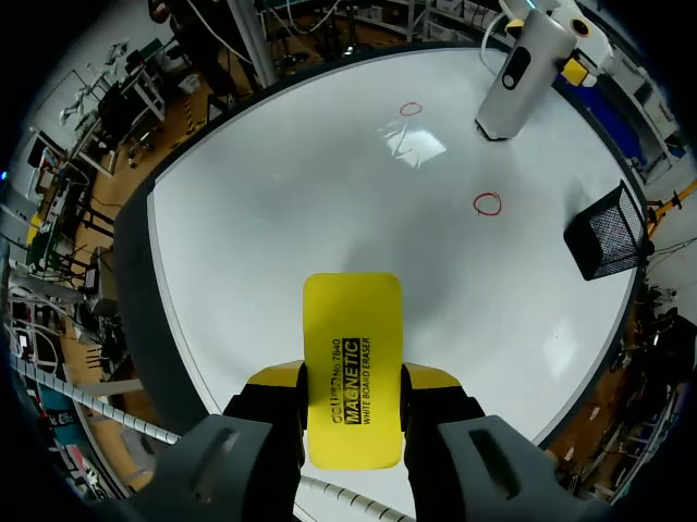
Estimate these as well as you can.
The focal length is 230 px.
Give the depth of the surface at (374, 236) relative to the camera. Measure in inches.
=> 7.9
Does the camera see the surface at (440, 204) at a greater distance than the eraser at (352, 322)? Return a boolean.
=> True
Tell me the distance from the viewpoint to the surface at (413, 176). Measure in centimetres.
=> 21.3
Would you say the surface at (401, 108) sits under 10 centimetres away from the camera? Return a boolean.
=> False
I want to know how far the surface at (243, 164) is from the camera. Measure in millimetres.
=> 233
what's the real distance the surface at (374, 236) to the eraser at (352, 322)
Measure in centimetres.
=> 11.5
